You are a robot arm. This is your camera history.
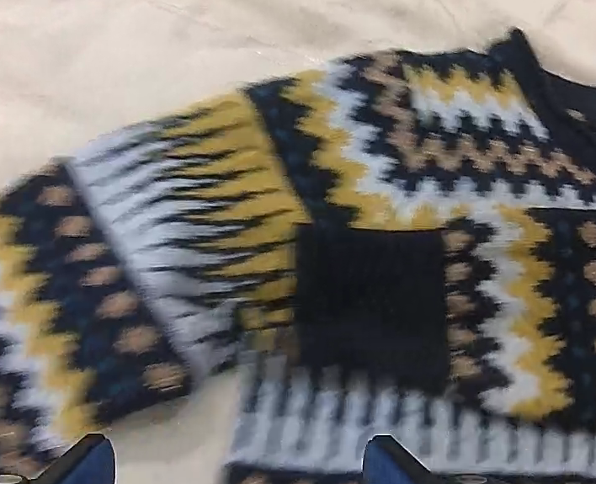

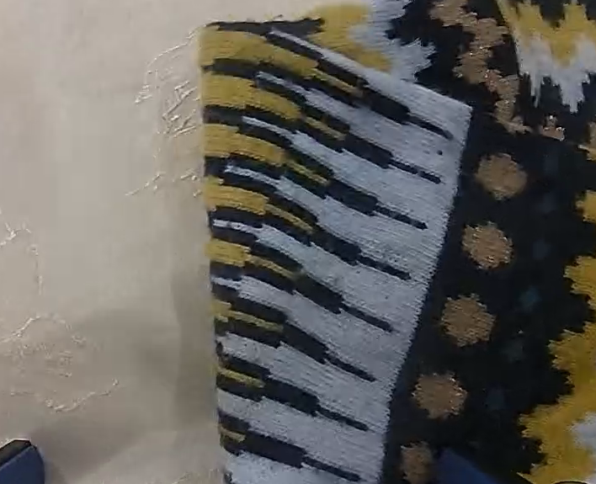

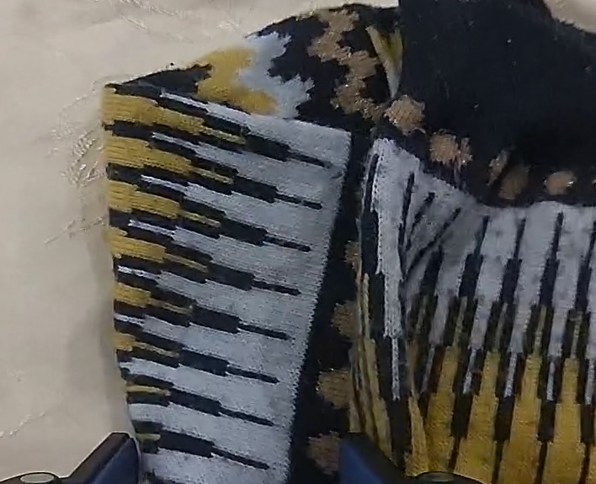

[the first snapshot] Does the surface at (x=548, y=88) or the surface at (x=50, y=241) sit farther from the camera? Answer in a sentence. It would be the surface at (x=548, y=88).
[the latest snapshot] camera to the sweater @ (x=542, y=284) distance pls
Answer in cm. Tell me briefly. About 16.4 cm from the camera.
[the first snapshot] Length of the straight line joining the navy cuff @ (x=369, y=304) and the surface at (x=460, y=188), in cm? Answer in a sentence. The distance is about 7.3 cm.
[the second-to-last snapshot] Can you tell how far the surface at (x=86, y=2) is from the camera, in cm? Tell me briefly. Somewhere near 17.5 cm.
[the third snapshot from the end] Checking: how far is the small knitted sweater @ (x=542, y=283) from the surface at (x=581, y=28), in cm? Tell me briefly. 18.4 cm or so.
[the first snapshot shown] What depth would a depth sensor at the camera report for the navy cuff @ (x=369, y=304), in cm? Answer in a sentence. The camera is 24.4 cm from the navy cuff @ (x=369, y=304).
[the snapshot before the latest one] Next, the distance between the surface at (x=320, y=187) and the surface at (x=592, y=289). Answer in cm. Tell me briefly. Best guess: 6.9 cm.
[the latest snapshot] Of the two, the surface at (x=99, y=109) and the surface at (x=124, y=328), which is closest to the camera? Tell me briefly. The surface at (x=124, y=328), by the look of it.
